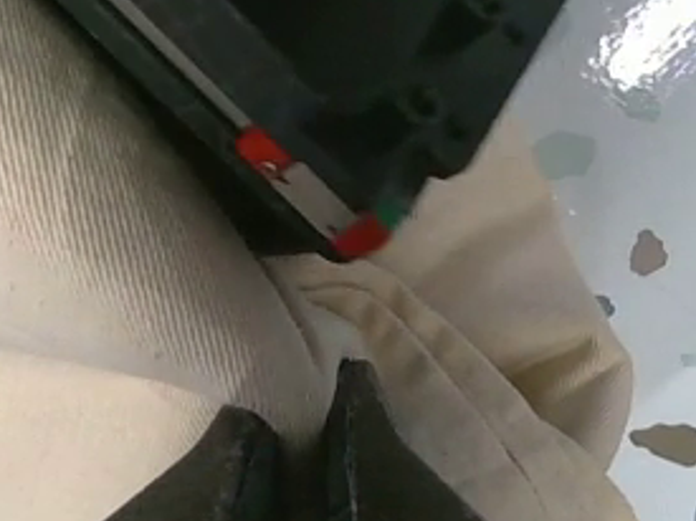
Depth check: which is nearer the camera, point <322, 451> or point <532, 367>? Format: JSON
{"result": "point <322, 451>"}

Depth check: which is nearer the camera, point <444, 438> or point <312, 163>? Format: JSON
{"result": "point <312, 163>"}

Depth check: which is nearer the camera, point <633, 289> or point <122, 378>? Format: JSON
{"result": "point <122, 378>"}

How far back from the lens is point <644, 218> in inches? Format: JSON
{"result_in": 8.6}

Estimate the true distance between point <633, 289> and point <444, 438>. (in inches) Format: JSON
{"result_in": 2.8}

